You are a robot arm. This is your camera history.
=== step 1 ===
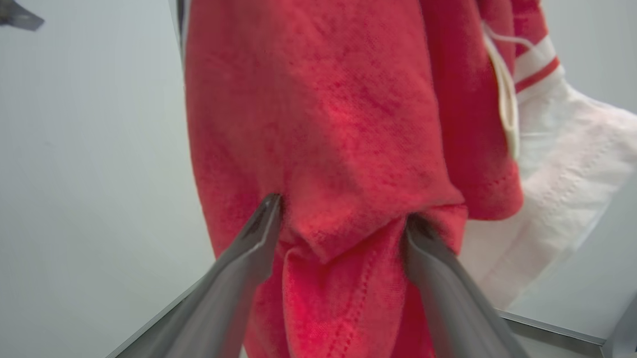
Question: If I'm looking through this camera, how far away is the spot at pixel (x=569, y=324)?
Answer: 53.4 centimetres from the camera.

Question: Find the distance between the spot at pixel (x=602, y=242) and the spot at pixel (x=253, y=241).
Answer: Close to 65.4 centimetres.

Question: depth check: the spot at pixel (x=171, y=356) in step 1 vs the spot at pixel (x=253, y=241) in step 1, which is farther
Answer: The farther one is the spot at pixel (x=253, y=241) in step 1.

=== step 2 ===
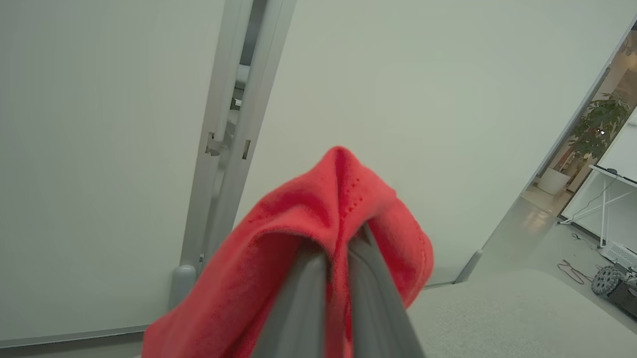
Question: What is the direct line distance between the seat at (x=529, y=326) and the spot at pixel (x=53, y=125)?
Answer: Approximately 80.6 centimetres.

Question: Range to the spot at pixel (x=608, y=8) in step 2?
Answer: Around 64.9 centimetres.

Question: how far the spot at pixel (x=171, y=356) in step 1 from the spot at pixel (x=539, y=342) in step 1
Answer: Estimated: 84.3 centimetres.

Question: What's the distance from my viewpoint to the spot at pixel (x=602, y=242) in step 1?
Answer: It's roughly 45.5 centimetres from the lens.

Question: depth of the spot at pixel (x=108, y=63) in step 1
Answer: Roughly 46.0 centimetres from the viewpoint.

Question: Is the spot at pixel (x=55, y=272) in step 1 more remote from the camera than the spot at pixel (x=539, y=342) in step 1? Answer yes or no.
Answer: No.

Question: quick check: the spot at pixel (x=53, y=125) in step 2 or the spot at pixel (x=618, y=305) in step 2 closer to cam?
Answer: Should be the spot at pixel (x=53, y=125) in step 2.

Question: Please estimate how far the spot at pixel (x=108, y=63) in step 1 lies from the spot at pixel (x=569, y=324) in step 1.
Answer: About 101.7 centimetres.

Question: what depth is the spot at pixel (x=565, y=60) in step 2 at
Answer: 67.7 centimetres or so.

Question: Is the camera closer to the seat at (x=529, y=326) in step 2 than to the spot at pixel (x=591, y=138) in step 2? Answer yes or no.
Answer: Yes.

